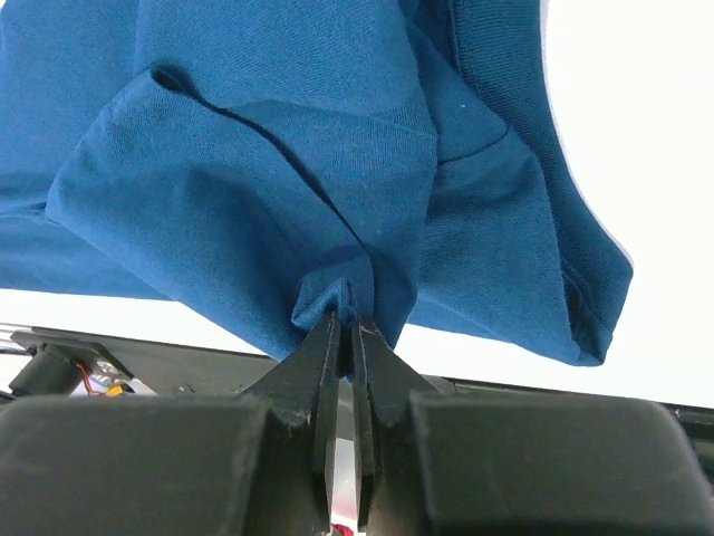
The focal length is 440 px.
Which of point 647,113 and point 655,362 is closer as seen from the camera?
point 647,113

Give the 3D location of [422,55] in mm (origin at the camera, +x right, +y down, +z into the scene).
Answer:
(20, -63, 131)

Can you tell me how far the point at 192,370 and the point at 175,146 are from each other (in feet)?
1.106

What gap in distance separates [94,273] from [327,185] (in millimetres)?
251

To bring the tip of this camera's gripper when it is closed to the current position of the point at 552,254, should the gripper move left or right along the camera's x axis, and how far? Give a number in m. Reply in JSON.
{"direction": "right", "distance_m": 0.075}

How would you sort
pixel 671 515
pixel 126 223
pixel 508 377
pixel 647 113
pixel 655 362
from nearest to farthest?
pixel 671 515
pixel 647 113
pixel 126 223
pixel 655 362
pixel 508 377

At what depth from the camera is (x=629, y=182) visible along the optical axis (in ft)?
0.478

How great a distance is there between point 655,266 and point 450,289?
0.078m

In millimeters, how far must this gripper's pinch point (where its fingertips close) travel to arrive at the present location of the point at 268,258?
41

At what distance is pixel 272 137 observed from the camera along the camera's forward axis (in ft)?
0.504

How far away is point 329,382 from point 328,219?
7.6 centimetres

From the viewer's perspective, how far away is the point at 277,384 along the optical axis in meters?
0.083

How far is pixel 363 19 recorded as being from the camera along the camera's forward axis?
0.114 metres

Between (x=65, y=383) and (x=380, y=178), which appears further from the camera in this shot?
(x=65, y=383)

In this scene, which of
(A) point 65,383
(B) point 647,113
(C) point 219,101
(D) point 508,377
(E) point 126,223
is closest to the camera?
(B) point 647,113

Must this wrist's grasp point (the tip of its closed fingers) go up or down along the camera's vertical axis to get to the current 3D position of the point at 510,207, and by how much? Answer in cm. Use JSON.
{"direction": "up", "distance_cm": 4.0}

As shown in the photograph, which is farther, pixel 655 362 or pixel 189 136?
pixel 655 362

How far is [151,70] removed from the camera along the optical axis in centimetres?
15.4

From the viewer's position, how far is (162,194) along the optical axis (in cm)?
17.0

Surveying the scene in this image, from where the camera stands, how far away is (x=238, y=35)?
0.436 feet

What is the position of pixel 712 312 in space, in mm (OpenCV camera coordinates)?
(142, 18, 173)

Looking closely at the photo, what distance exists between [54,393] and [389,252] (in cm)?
54.6

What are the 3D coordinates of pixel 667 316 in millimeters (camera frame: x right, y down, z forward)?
(132, 21, 183)

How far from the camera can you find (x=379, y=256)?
15.3 centimetres

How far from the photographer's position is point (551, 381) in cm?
24.6

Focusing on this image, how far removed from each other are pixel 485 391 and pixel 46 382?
515 mm

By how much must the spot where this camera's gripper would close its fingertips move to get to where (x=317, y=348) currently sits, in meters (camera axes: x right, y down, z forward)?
(-0.006, 0.001, -0.044)
